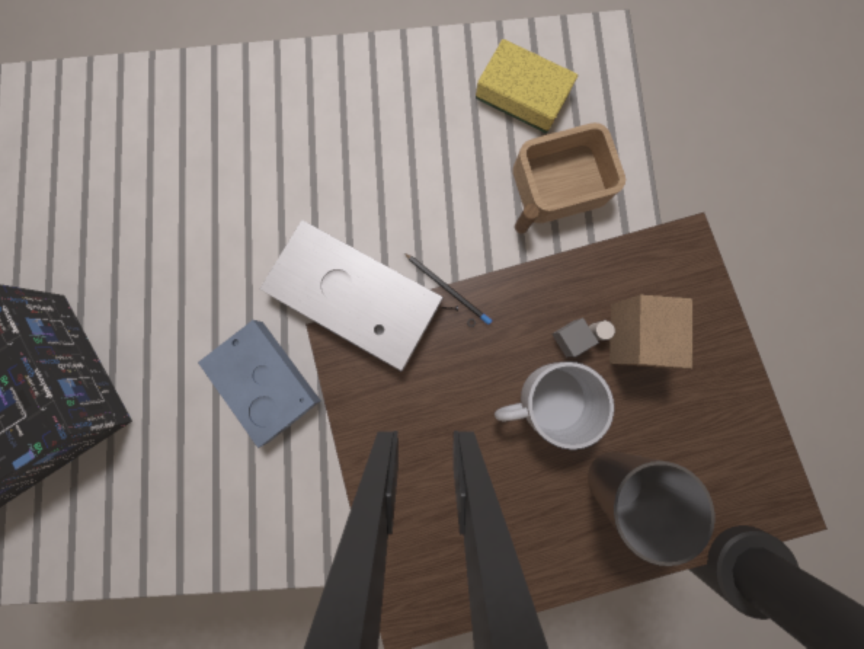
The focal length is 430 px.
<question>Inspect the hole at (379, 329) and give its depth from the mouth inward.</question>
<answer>1.9 cm</answer>
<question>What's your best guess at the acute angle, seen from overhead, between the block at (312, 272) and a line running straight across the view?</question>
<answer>29°</answer>
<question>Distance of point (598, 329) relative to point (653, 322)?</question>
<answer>6.4 cm</answer>
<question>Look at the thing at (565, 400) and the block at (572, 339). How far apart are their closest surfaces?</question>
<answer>1.0 cm</answer>
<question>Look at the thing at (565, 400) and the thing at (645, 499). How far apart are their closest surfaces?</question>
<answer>3.1 cm</answer>
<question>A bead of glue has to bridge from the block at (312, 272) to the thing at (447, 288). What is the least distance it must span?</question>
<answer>1.2 cm</answer>
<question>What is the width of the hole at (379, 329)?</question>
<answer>1.3 cm</answer>
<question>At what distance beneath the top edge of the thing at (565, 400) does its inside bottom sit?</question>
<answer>6.5 cm</answer>
